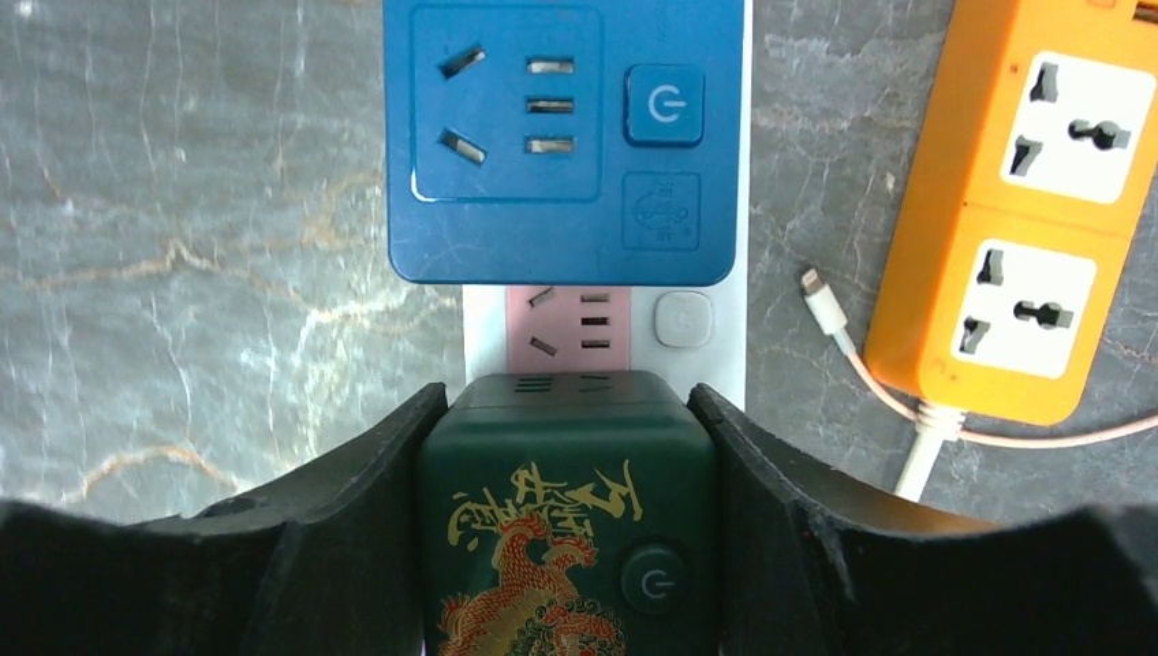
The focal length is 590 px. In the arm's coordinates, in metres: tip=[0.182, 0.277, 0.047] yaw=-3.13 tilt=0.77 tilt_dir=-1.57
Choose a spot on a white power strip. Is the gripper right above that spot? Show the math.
White power strip: pixel (678, 315)
Spot straight below the gripper: (569, 396)
Error right in the image ~ 0.028 m
Error up in the image ~ 0.020 m
Image right, in the arm's axes = (cos(yaw), sin(yaw)) = (cos(-3.13), sin(-3.13)) = (-1.000, -0.012)
Image up, in the arm's axes = (-sin(yaw), cos(yaw)) = (0.012, -1.000)
Move = error right * image right + error up * image up = 0.028 * (-1.000, -0.012) + 0.020 * (0.012, -1.000) = (-0.028, -0.020) m
New position = tip + move = (0.182, 0.277) + (-0.028, -0.020) = (0.154, 0.257) m
Length of the move = sqrt((-0.028)**2 + (-0.020)**2) = 0.034 m
Lined up (within 0.02 m)? 0.034 >= 0.02, so no
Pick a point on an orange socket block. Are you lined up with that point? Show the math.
Orange socket block: pixel (1035, 163)
Spot straight below the gripper: (569, 396)
Error right in the image ~ 0.125 m
Error up in the image ~ 0.061 m
Image right, in the arm's axes = (cos(yaw), sin(yaw)) = (cos(-3.13), sin(-3.13)) = (-1.000, -0.012)
Image up, in the arm's axes = (-sin(yaw), cos(yaw)) = (0.012, -1.000)
Move = error right * image right + error up * image up = 0.125 * (-1.000, -0.012) + 0.061 * (0.012, -1.000) = (-0.124, -0.062) m
New position = tip + move = (0.182, 0.277) + (-0.124, -0.062) = (0.058, 0.215) m
Length of the move = sqrt((-0.124)**2 + (-0.062)**2) = 0.139 m
Lined up (within 0.02 m)? 0.139 >= 0.02, so no
